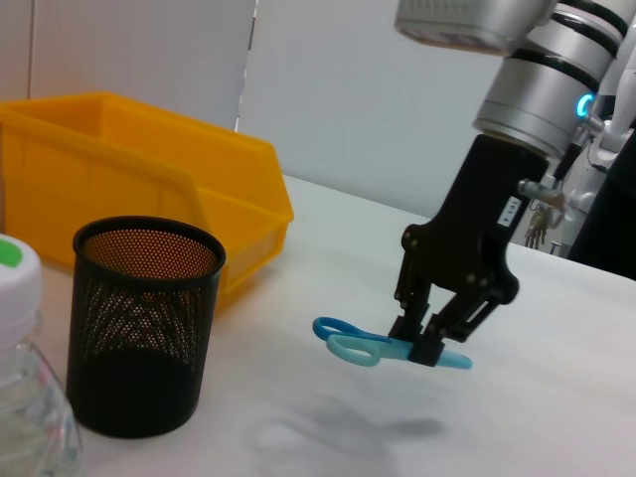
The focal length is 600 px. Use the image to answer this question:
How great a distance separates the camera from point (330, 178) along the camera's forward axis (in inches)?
35.69

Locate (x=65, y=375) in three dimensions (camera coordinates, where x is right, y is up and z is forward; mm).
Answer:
(-154, -84, 383)

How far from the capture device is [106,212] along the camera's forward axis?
466mm

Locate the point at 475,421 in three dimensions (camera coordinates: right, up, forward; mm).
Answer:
(117, -129, 434)

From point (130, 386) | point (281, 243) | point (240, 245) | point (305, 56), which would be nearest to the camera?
point (130, 386)

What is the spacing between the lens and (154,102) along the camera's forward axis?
690 millimetres

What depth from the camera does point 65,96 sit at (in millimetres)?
542

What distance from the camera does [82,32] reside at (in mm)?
544

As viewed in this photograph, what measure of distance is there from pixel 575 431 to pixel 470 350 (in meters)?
0.107

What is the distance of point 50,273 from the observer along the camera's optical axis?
493mm

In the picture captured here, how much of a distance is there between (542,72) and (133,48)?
1.417ft

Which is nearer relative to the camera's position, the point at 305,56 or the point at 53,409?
the point at 53,409

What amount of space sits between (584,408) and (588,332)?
6.14 inches

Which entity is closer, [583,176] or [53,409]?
[53,409]

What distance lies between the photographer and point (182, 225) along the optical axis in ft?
1.235

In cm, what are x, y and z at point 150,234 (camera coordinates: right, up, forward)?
(-10.0, 0.4, 37.6)

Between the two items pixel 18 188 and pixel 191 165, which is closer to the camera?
pixel 18 188

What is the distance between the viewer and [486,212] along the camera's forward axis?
0.350 meters

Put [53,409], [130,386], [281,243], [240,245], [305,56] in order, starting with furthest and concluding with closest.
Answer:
[305,56] > [281,243] > [240,245] > [130,386] > [53,409]

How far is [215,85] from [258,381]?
507 mm

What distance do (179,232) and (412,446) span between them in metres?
0.203

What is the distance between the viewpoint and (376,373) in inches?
18.19

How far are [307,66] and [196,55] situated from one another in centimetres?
17.9
